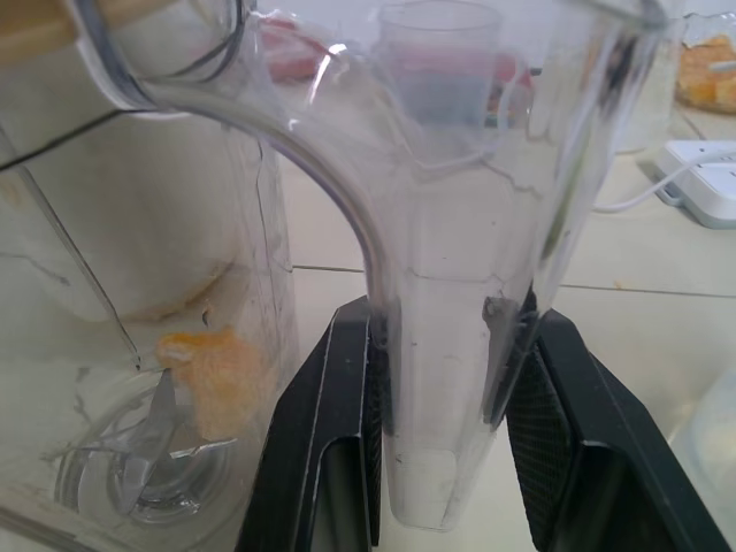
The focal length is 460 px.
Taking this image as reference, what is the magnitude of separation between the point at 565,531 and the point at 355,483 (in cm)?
3.1

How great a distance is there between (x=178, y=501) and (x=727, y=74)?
58.2 cm

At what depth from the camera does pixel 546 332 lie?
0.07 m

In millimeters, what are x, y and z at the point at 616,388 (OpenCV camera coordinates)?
(37, 16, 64)

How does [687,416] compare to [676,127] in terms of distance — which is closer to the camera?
[687,416]

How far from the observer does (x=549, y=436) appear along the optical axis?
0.208ft

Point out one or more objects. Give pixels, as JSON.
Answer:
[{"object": "metal blade", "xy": [139, 461]}, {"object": "orange segment", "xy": [213, 366]}]

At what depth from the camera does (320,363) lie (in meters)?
0.07

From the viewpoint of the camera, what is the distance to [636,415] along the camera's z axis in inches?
2.41

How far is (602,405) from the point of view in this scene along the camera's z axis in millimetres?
62

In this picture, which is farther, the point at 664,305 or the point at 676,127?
the point at 676,127

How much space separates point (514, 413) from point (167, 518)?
107 mm

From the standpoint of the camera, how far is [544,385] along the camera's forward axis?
6.4 centimetres

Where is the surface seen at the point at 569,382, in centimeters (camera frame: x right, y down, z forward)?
(3.0, 1.5, 6.4)

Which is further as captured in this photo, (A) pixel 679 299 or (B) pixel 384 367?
(A) pixel 679 299

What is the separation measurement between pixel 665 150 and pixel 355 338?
376 mm

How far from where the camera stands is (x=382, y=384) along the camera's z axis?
75 mm

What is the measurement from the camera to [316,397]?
63 millimetres
